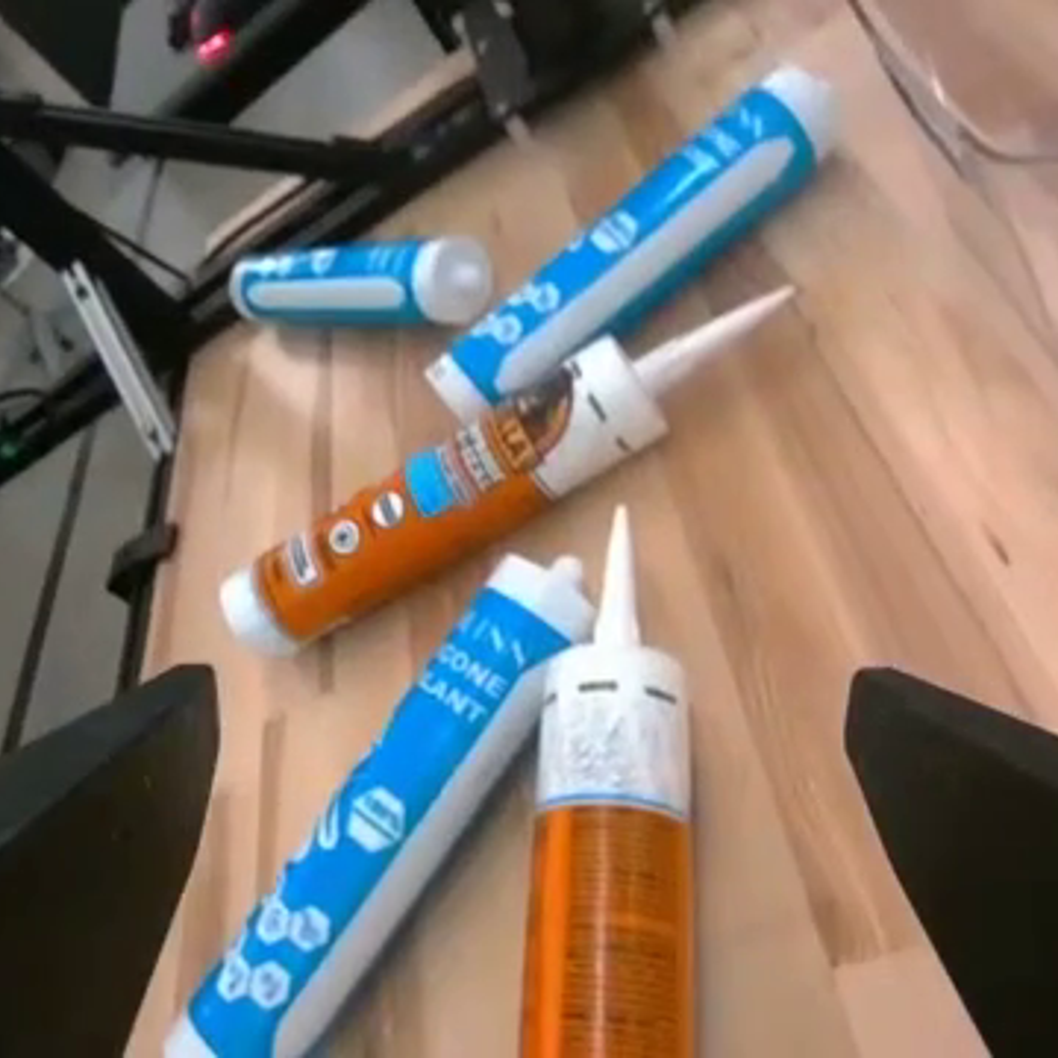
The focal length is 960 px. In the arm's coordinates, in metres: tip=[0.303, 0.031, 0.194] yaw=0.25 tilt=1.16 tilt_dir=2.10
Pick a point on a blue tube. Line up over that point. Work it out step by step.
Blue tube: pixel (380, 824)
Spot straight below the gripper: below the image
Offset right in the image ~ -0.146 m
Offset up in the image ~ 0.085 m
Image right, in the arm's axes = (cos(yaw), sin(yaw)) = (cos(0.25), sin(0.25)) = (0.969, 0.247)
Image up, in the arm's axes = (-sin(yaw), cos(yaw)) = (-0.247, 0.969)
Move = offset right * image right + offset up * image up = -0.146 * (0.969, 0.247) + 0.085 * (-0.247, 0.969) = (-0.162, 0.046) m
New position = tip + move = (0.303, 0.031) + (-0.162, 0.046) = (0.141, 0.077) m
Length of the move = sqrt((-0.162)**2 + 0.046**2) = 0.168 m
Lined up already (within 0.02 m)? 0.168 >= 0.02, so no
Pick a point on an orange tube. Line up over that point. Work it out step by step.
Orange tube: pixel (603, 853)
Spot straight below the gripper: below the image
Offset right in the image ~ -0.063 m
Offset up in the image ~ 0.053 m
Image right, in the arm's axes = (cos(yaw), sin(yaw)) = (cos(0.25), sin(0.25)) = (0.969, 0.247)
Image up, in the arm's axes = (-sin(yaw), cos(yaw)) = (-0.247, 0.969)
Move = offset right * image right + offset up * image up = -0.063 * (0.969, 0.247) + 0.053 * (-0.247, 0.969) = (-0.074, 0.036) m
New position = tip + move = (0.303, 0.031) + (-0.074, 0.036) = (0.229, 0.067) m
Length of the move = sqrt((-0.074)**2 + 0.036**2) = 0.082 m
Lined up already (within 0.02 m)? 0.082 >= 0.02, so no
